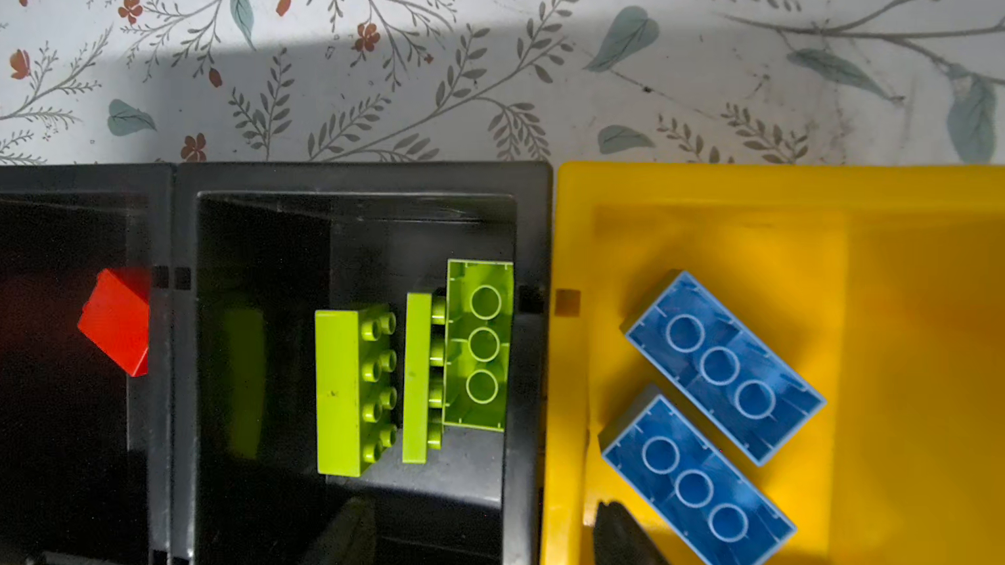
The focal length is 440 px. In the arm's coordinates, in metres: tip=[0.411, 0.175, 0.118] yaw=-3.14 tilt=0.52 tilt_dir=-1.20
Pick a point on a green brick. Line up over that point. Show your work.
Green brick: pixel (357, 397)
Going straight down, the gripper lands at: (511, 474)
Error right in the picture ≈ -0.070 m
Error up in the picture ≈ 0.006 m
Picture right, in the arm's axes = (cos(yaw), sin(yaw)) = (cos(-3.14), sin(-3.14)) = (-1.000, -0.002)
Picture up, in the arm's axes = (-sin(yaw), cos(yaw)) = (0.002, -1.000)
Move = error right · picture right + error up · picture up = -0.070 · (-1.000, -0.002) + 0.006 · (0.002, -1.000) = (0.070, -0.006) m
Target = tip + move = (0.411, 0.175) + (0.070, -0.006) = (0.481, 0.169) m
Distance to move = √(0.070² + (-0.006)²) = 0.070 m
Already lined up (within 0.02 m)? 0.070 ≥ 0.02, so no
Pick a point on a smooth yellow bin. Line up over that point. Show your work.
Smooth yellow bin: pixel (921, 285)
Going straight down, the gripper lands at: (511, 474)
Error right in the picture ≈ 0.120 m
Error up in the picture ≈ 0.051 m
Picture right, in the arm's axes = (cos(yaw), sin(yaw)) = (cos(-3.14), sin(-3.14)) = (-1.000, -0.002)
Picture up, in the arm's axes = (-sin(yaw), cos(yaw)) = (0.002, -1.000)
Move = error right · picture right + error up · picture up = 0.120 · (-1.000, -0.002) + 0.051 · (0.002, -1.000) = (-0.120, -0.051) m
Target = tip + move = (0.411, 0.175) + (-0.120, -0.051) = (0.291, 0.124) m
Distance to move = √((-0.120)² + (-0.051)²) = 0.130 m
Already lined up (within 0.02 m)? 0.130 ≥ 0.02, so no
